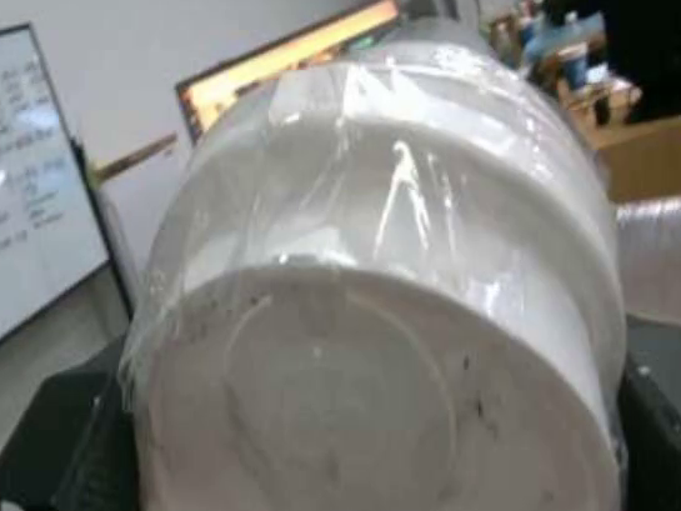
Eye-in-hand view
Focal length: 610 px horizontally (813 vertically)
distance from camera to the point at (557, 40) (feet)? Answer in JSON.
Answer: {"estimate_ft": 8.5}
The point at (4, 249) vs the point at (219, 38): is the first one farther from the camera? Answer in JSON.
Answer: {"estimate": false}
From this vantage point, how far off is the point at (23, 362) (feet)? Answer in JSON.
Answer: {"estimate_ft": 8.3}
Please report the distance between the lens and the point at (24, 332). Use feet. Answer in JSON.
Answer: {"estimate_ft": 8.3}
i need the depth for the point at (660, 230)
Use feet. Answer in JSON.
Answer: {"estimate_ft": 1.2}
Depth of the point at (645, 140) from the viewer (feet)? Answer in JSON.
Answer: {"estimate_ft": 5.3}
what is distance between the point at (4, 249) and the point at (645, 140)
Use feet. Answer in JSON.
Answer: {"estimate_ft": 7.3}
